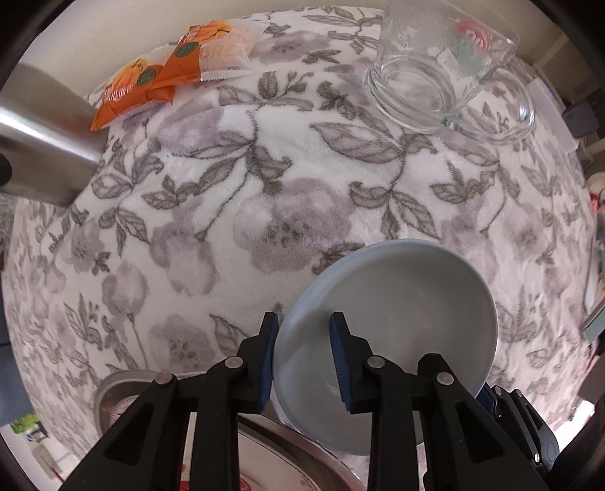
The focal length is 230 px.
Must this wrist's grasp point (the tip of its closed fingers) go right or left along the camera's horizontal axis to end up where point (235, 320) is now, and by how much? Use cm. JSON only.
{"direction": "left", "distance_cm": 4.4}

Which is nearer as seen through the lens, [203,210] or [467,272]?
[467,272]

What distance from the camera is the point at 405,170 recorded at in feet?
0.457

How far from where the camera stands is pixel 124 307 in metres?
0.153

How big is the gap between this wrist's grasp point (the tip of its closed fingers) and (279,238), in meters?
0.052

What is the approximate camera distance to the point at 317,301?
4.09 inches

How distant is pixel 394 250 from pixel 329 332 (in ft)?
0.167

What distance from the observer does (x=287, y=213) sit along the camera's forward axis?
0.146 m

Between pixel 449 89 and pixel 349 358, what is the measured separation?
20.1 cm

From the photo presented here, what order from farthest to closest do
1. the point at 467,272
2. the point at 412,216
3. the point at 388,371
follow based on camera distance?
1. the point at 412,216
2. the point at 467,272
3. the point at 388,371

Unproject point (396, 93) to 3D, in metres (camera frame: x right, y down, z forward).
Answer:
(0.070, -0.122, 0.128)

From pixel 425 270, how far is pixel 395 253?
0.021m

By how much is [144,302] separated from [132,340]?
41mm

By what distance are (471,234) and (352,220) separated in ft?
0.306

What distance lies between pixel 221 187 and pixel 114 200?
10.9 centimetres

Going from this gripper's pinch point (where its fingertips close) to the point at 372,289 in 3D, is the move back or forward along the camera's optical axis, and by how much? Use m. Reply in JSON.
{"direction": "back", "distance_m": 0.019}

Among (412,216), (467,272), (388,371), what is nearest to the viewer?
(388,371)

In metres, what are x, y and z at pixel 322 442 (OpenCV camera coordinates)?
(0.010, 0.093, 0.090)

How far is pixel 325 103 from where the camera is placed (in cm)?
14.2

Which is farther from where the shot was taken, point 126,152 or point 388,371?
point 126,152

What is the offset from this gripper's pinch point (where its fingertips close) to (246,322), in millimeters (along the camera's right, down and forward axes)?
(-36, 7, 16)

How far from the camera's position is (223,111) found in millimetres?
140

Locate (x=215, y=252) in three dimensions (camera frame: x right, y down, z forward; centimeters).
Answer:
(-5.8, -0.5, 14.9)

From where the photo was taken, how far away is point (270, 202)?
14.7 centimetres

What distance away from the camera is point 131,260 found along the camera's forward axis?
15.2 cm

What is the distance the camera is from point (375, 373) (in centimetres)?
6.9
